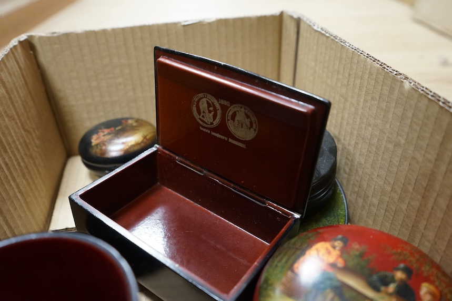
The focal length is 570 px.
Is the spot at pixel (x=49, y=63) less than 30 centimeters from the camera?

No.

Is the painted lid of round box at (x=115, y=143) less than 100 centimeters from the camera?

Yes.

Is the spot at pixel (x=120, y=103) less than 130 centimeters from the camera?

Yes.

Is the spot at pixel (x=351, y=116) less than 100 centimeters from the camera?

Yes.

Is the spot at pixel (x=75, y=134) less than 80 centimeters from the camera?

Yes.

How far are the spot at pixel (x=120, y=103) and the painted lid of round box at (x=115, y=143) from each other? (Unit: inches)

2.8 inches.

